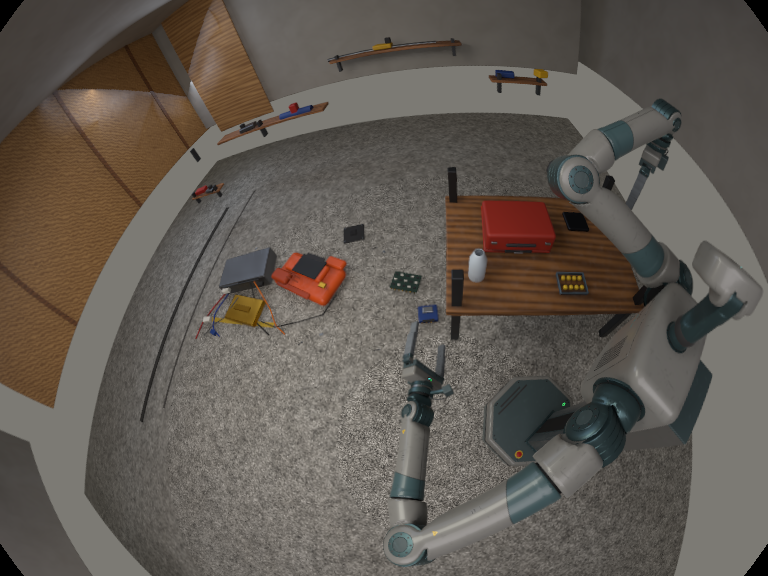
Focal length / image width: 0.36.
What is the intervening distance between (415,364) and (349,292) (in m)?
1.705

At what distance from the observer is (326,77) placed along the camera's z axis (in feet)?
8.003

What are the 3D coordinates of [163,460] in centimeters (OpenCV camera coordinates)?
(-223.4, 174.7, 179.3)

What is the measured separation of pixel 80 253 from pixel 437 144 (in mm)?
4381

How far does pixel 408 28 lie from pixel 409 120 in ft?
6.565

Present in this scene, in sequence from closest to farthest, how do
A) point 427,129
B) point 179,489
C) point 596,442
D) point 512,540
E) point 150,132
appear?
point 596,442 < point 512,540 < point 179,489 < point 150,132 < point 427,129

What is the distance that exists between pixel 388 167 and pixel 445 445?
119.36 inches

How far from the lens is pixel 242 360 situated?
2.232 meters

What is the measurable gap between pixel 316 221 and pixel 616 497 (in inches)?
147.51

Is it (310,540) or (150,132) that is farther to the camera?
(150,132)

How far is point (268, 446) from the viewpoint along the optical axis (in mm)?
1784

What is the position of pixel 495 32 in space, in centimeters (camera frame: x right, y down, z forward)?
(109.2, -250.3, 174.3)

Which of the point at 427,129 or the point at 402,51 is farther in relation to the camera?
the point at 427,129

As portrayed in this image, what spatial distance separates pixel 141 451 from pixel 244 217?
327.3 cm

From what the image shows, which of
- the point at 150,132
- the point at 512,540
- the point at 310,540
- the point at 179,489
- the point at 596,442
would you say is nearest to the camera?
the point at 596,442

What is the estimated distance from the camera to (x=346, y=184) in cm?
321.3

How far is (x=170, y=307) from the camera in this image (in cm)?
284.4

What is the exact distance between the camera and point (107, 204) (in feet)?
5.812

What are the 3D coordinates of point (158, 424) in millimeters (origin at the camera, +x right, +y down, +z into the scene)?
(-2402, 1454, 2015)

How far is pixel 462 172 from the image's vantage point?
2.917 m

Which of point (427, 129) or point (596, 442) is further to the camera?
point (427, 129)

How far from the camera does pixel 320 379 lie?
200.9 cm

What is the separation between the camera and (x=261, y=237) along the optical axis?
3.050 meters
